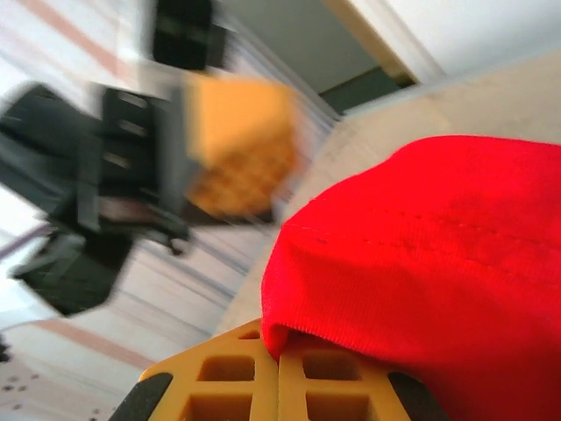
The red hem at (438, 263) has a depth from the camera of 6.8 centimeters.
When the spot at pixel (308, 24) and the spot at pixel (133, 265) are compared by distance to the camera, the closer is the spot at pixel (133, 265).
The camera is separated from the spot at pixel (78, 263) by 23.9 centimeters.
Measured from the camera, the spot at pixel (346, 68) sits behind the spot at pixel (342, 127) by 222.9 centimeters.
Straight-line distance, the spot at pixel (213, 210) to the red hem at (438, 263): 10.5 centimeters.
In terms of distance to the camera, between the spot at pixel (58, 293) and the spot at pixel (213, 210) the larger belongs to the spot at pixel (58, 293).
